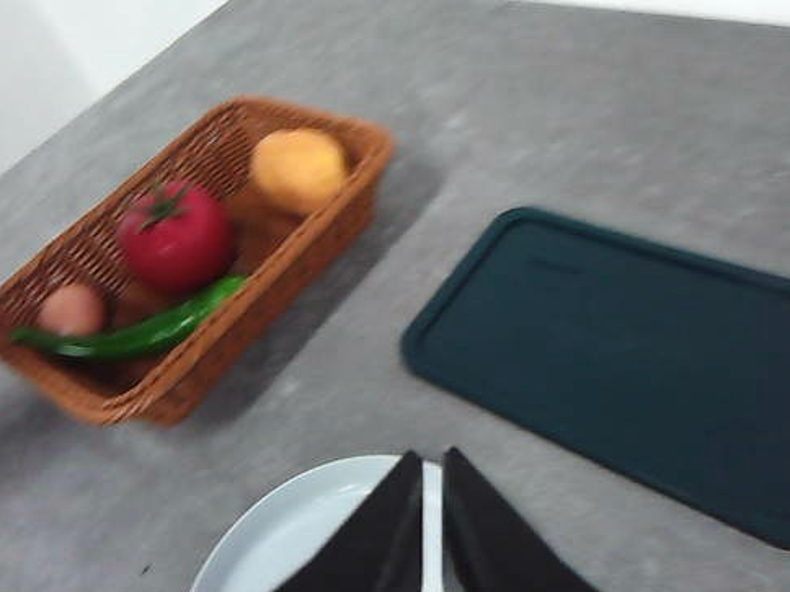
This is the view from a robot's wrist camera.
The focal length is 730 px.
> The green pepper left of gripper?
yes
> Considering only down and up in the image, which one brings the gripper closer to the white plate located at (276, 537)?
down
> If the white plate located at (276, 537) moves to the left, does it get farther from the gripper?
yes
